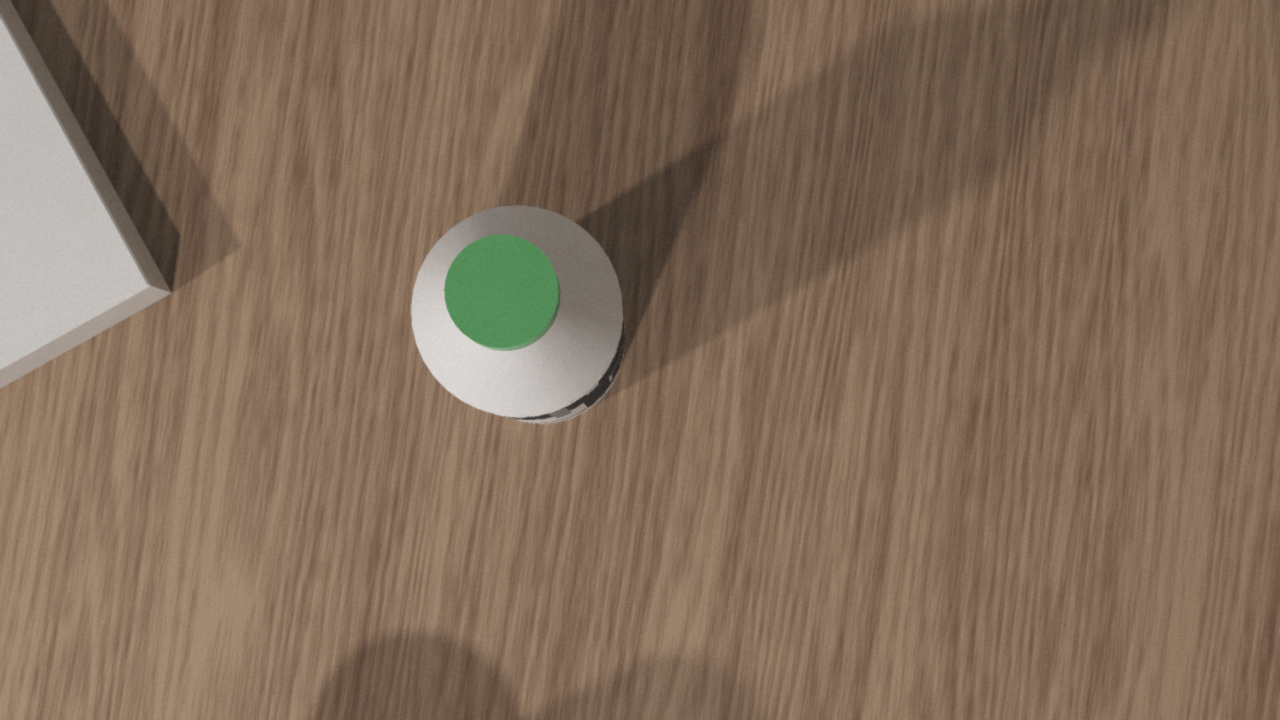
The surface at (603, 231): how much farther than the bottle at (520, 315)? No need to be exact.
=> Approximately 19 cm.
Could you work out the distance between the surface at (455, 348) and the bottle at (520, 315)? No need to be exact.
=> It's about 4 cm.
What's the z-distance of the surface at (732, 414) from the camera? No need to be exact.
=> The surface at (732, 414) sits about 60 cm away.
From where the camera sits, does the surface at (455, 348) lie nearer than the surface at (604, 227)?
=> Yes
From where this photo was taken, how far away is the surface at (149, 699)? No need to be exact.
=> It's 59 cm away.
Where along the depth axis is the surface at (1037, 95), counting from the camera? No need to be exact.
=> Maybe 61 cm.
What is the depth value of the surface at (1108, 306)? No need to be exact.
=> That's 60 cm.
